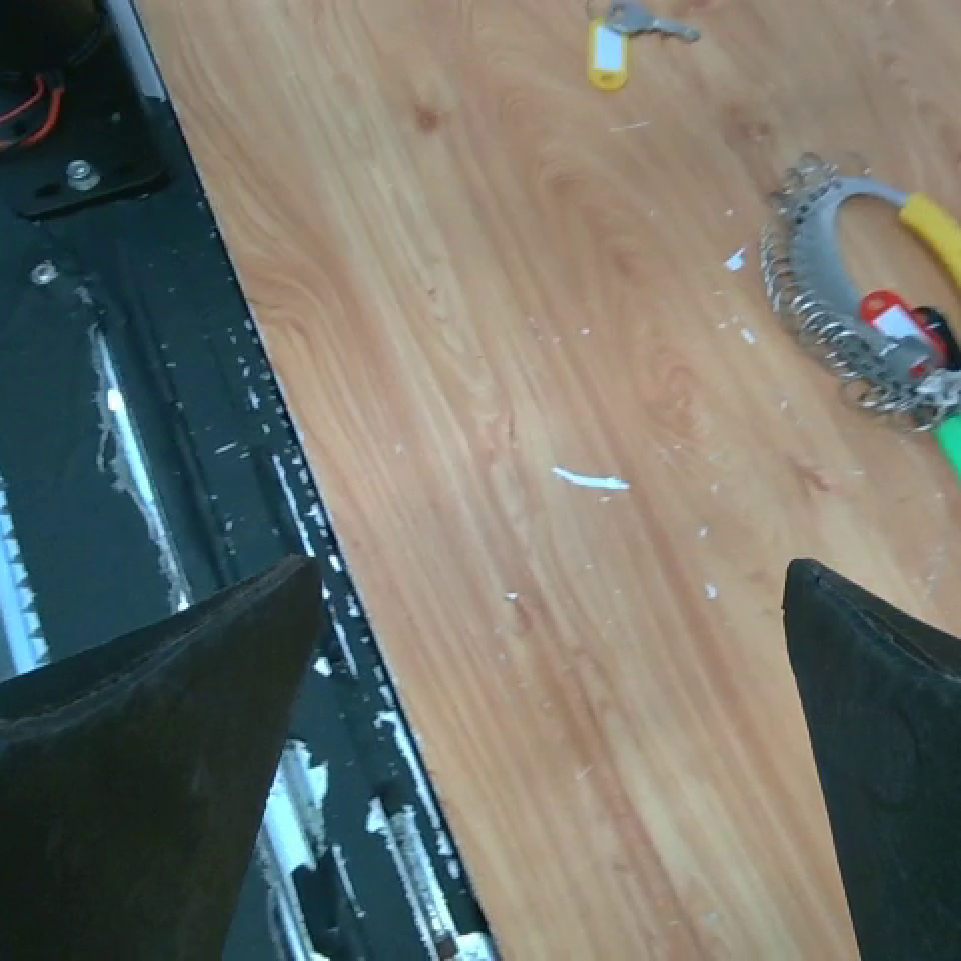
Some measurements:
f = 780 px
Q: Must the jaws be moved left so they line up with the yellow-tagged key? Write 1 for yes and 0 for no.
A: 0
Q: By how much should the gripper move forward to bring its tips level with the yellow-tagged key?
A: 367 millimeters
